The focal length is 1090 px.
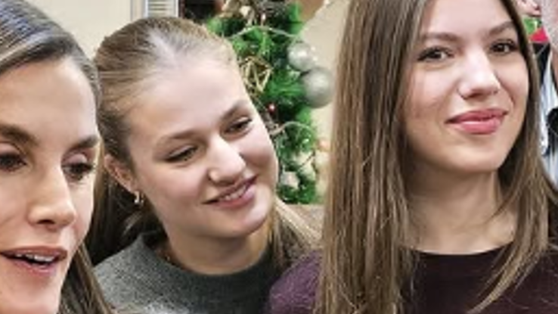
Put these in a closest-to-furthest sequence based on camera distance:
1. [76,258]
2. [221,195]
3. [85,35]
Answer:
[76,258] < [221,195] < [85,35]

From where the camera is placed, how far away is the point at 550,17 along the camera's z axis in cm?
158

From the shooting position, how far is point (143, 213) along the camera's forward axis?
176cm

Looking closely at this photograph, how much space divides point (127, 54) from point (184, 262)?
0.33 m

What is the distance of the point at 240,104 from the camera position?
5.29 feet

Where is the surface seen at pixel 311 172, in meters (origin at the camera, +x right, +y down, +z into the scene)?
(0.07, 0.03, 2.33)

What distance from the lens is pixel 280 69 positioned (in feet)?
7.32

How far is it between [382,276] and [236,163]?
0.30 m

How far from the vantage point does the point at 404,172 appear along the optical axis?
141cm

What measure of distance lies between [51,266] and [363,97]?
47 cm

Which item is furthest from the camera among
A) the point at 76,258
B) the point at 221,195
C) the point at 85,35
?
the point at 85,35

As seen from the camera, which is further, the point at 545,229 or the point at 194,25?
the point at 194,25

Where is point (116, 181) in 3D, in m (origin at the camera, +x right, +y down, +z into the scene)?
(-0.25, 0.04, 1.72)

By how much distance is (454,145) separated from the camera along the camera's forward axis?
1.33 meters

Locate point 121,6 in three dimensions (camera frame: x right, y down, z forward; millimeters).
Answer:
(-384, -367, 2687)

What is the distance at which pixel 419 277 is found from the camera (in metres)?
1.37

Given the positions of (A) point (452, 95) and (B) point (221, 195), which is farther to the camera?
(B) point (221, 195)

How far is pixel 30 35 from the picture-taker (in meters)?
1.13

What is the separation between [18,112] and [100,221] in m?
0.73

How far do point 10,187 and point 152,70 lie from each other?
0.59m

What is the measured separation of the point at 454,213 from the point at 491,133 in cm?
13

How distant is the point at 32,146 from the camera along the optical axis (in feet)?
3.58
